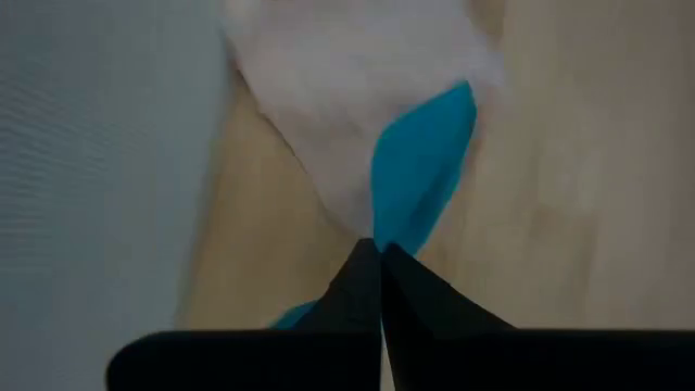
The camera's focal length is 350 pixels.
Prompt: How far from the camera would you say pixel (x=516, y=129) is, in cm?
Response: 24.5

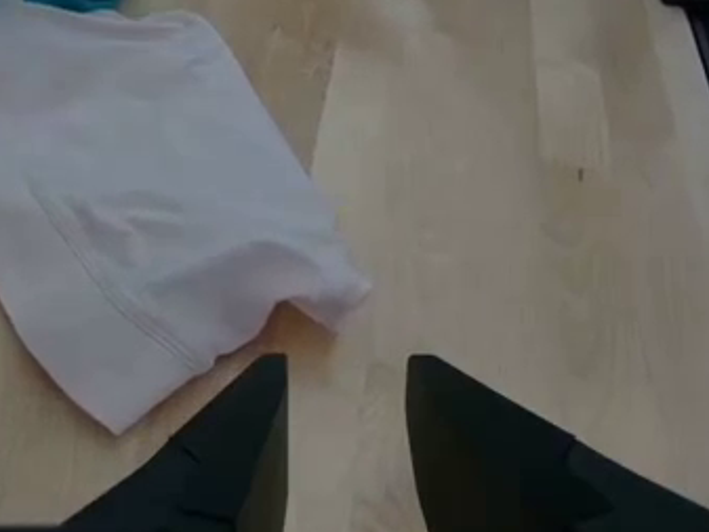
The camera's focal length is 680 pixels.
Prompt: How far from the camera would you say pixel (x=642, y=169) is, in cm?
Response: 41.1

